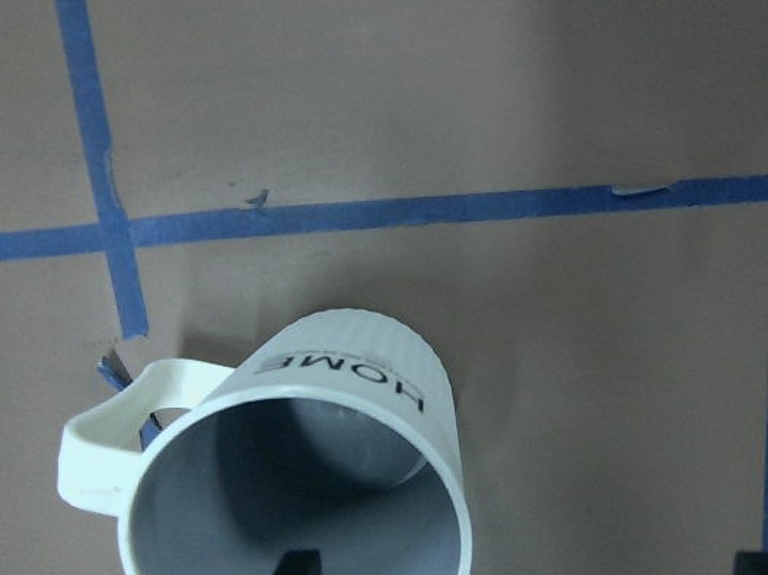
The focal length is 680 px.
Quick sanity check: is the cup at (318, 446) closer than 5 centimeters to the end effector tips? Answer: No
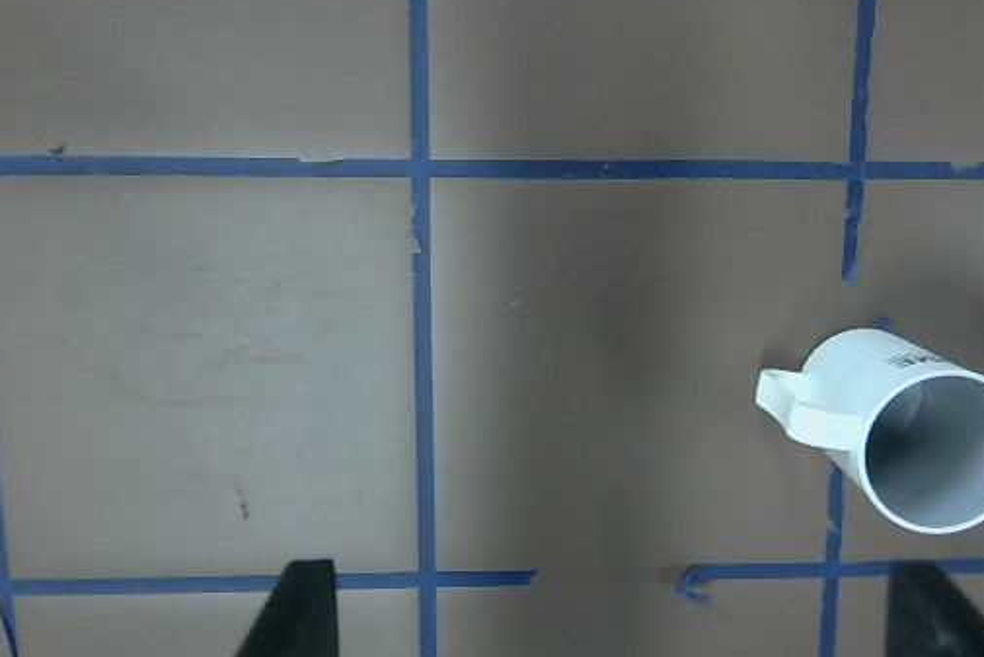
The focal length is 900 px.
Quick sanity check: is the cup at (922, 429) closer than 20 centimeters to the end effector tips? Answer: No
